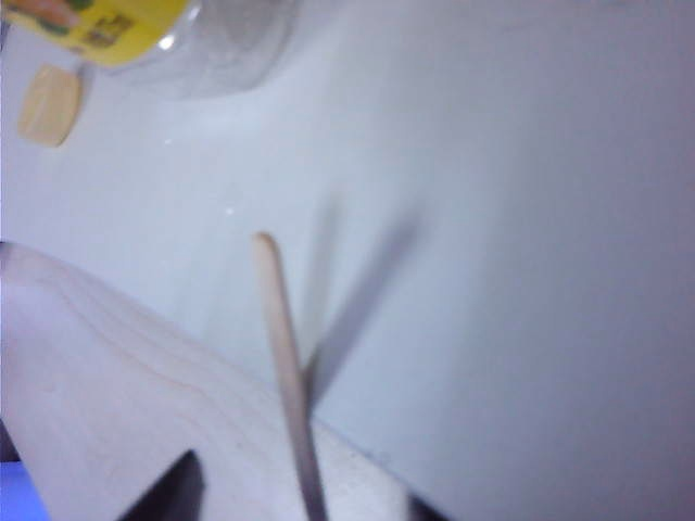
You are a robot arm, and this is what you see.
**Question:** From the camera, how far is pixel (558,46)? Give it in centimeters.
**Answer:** 6.7 cm

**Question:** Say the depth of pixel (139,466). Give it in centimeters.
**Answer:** 22.7 cm

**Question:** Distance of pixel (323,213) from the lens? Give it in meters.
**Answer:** 0.092 m

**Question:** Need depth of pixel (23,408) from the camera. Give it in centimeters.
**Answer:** 34.8 cm

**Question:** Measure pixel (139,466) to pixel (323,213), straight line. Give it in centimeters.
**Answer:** 19.4 cm

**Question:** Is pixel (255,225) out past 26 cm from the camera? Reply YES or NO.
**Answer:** NO

